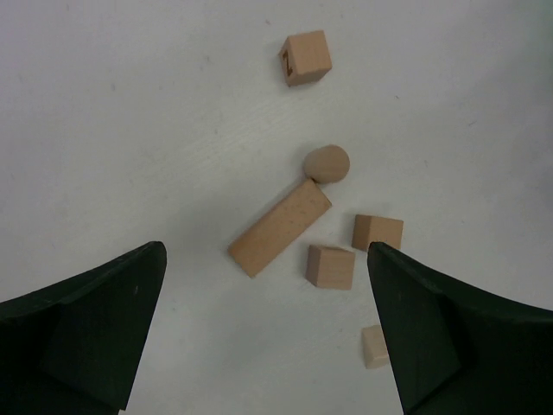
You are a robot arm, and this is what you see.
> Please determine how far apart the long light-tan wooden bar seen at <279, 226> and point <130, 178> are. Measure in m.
I get 0.124 m.
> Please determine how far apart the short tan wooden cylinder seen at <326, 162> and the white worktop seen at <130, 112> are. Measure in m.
I get 0.160 m.
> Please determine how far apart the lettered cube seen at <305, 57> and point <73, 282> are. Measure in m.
I get 0.231 m.
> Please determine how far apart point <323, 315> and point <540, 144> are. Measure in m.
I get 0.280 m.
